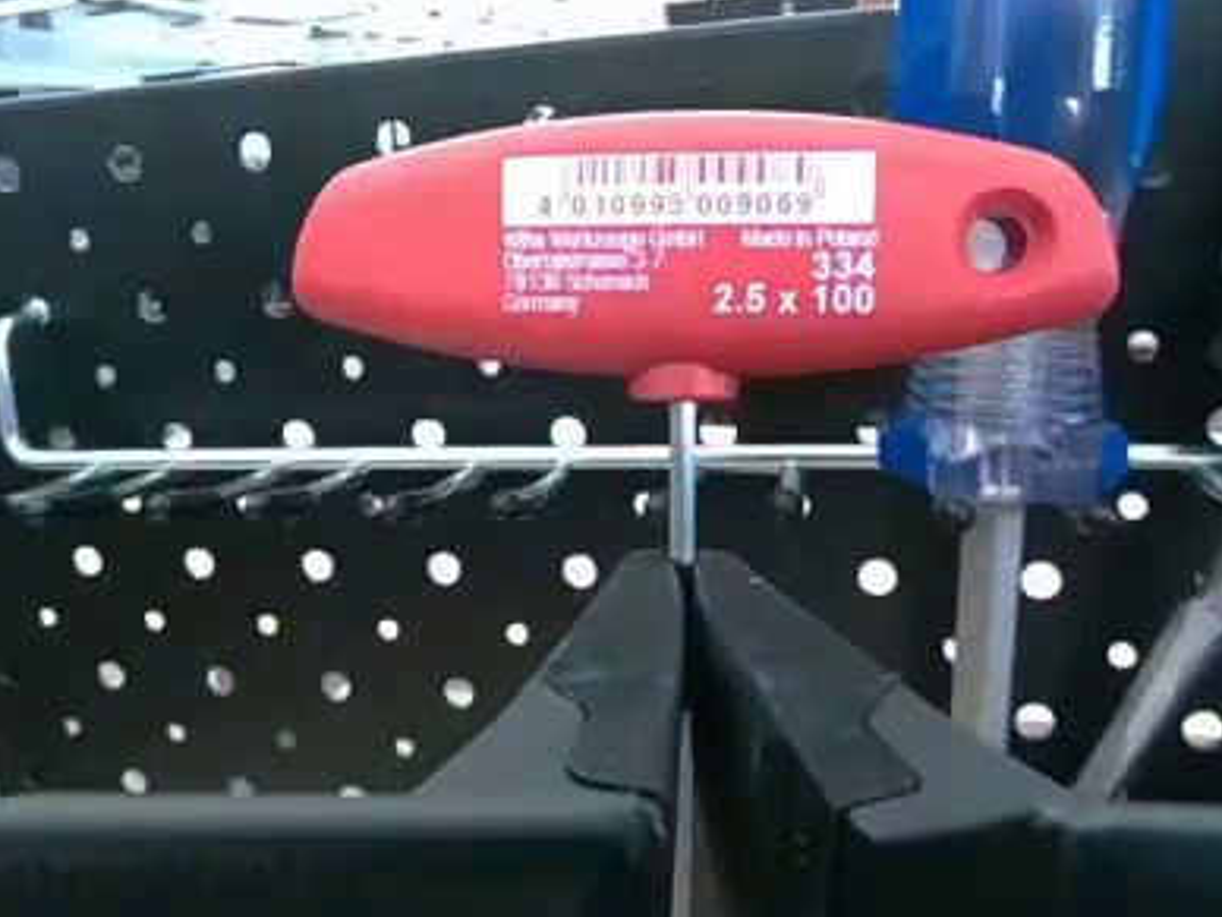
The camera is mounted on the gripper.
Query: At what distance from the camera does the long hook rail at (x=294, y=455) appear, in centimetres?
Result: 18.2
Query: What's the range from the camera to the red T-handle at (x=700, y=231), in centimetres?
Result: 9.0
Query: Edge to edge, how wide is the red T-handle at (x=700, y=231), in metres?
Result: 0.026
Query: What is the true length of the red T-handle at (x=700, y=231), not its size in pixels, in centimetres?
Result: 7.6
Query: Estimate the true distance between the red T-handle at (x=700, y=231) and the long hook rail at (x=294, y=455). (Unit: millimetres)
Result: 113
